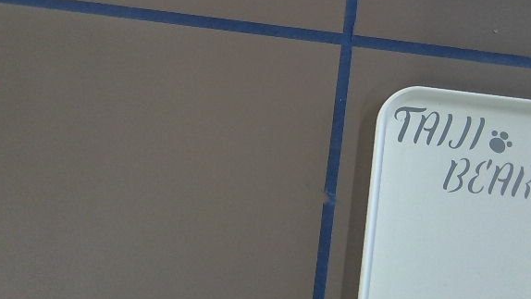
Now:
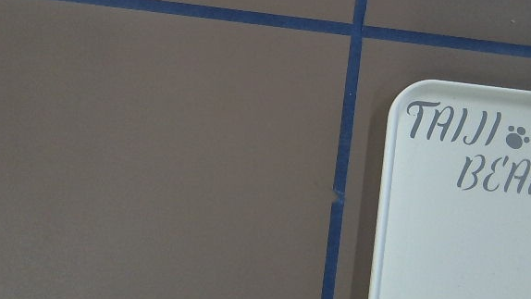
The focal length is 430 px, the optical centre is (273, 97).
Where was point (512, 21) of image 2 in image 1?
[495, 31]
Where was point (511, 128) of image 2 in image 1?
[494, 132]
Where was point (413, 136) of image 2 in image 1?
[400, 140]
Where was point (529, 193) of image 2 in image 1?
[512, 195]
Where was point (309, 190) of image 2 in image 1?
[301, 191]
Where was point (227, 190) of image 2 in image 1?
[223, 191]
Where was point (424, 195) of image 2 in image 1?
[411, 197]
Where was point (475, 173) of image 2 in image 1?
[460, 176]
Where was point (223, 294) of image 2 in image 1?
[218, 292]
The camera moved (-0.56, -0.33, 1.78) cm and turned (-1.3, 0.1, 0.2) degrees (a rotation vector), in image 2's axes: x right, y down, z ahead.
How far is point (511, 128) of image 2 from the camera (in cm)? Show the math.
In image 1: (494, 132)
Lens distortion: small
Corrected for the turn = (494, 132) rotated by (1.3, -0.1, -0.2) degrees = (493, 121)
Disparity in x = 493 - 511 = -18 px
Pixels from centre = 493 - 273 = 220 px
Depth = (focal length × move right - pixels from centre × move ahead) / disparity = (430 × (-0.56) - 220 × 1.78) / (-18) = (-240.8 - 391.6) / (-18) = -632.4 / (-18) = 35.1 cm
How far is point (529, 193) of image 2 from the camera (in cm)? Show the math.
In image 1: (512, 195)
Lens distortion: small
Corrected for the turn = (512, 195) rotated by (1.3, -0.1, -0.2) degrees = (510, 184)
Disparity in x = 510 - 529 = -19 px
Pixels from centre = 510 - 273 = 237 px
Depth = (focal length × move right - pixels from centre × move ahead) / disparity = (430 × (-0.56) - 237 × 1.78) / (-19) = (-240.8 - 421.86) / (-19) = -662.66 / (-19) = 34.9 cm
